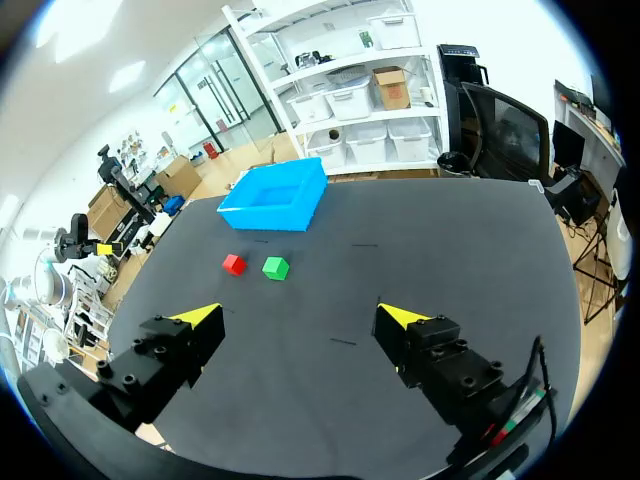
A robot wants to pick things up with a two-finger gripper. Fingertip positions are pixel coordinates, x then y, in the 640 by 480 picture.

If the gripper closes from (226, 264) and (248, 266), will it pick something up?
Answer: Yes

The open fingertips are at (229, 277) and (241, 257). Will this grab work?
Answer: Yes

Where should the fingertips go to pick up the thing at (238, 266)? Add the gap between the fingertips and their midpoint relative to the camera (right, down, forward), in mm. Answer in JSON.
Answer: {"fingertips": [[227, 281], [248, 254]], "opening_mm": 71, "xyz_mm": [-143, 68, 408]}

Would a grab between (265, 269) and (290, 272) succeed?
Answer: Yes

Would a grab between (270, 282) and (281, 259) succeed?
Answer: Yes

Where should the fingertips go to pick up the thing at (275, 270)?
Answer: [[268, 288], [281, 254]]

